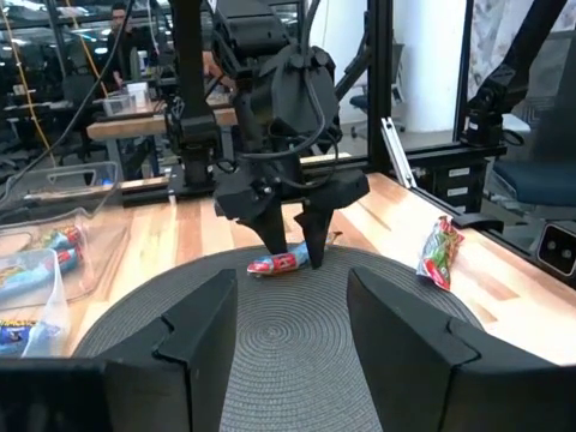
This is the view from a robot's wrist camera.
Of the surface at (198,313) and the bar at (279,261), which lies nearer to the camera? surface at (198,313)
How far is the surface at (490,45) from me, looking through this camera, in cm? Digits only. 267.9
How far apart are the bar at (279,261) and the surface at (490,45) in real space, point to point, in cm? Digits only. 286.5
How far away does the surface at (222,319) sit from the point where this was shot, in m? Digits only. 0.082
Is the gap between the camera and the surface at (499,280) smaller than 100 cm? Yes
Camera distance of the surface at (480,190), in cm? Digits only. 86.5
